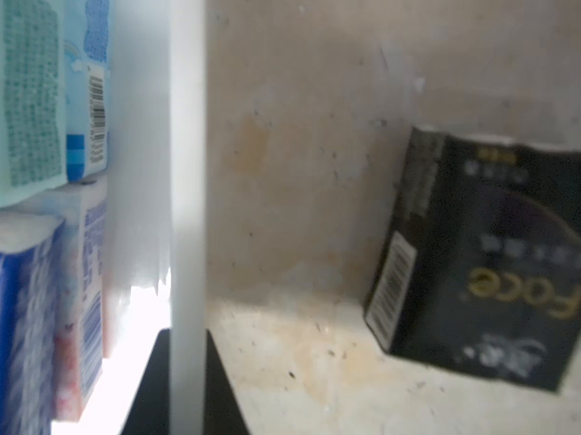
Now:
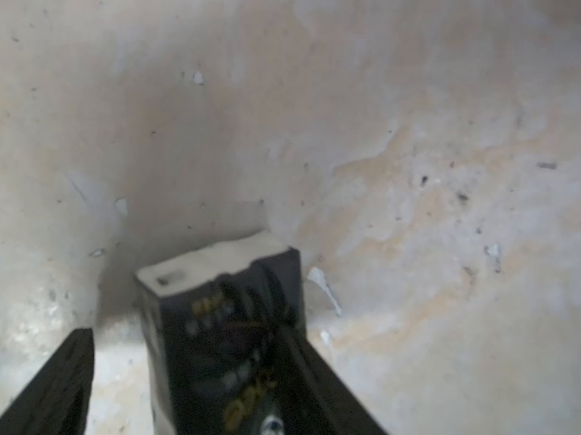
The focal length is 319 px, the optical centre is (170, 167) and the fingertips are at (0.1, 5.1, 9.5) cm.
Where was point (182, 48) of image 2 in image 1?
out of view
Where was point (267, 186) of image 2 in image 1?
out of view
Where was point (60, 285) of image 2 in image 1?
[332, 144]
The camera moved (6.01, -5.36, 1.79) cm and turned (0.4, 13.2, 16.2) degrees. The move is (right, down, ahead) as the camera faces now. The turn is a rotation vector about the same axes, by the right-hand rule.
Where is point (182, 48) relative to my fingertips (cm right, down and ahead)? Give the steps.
In image 1: out of view, so can't triangulate
Depth ~ 9.4 cm
Right of the camera ~ 0.3 cm
Down from the camera ~ -3.3 cm
From the fingertips = (right, down, depth) - fingertips = (0.3, -3.3, 9.4) - (0.1, 5.1, 9.5) = (0.2, -8.4, -0.1) cm
Between the fingers? no
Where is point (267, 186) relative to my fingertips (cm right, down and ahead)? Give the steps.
In image 1: out of view, so can't triangulate
Depth ~ 10.3 cm
Right of the camera = (x - centre x) * depth / focal length = (267 - 170) * 10.3 / 319 = 3.1 cm
Down from the camera = (y - centre y) * depth / focal length = (186 - 167) * 10.3 / 319 = 0.6 cm
From the fingertips = (right, down, depth) - fingertips = (3.1, 0.6, 10.3) - (0.1, 5.1, 9.5) = (3.0, -4.5, 0.8) cm
Between the fingers? no
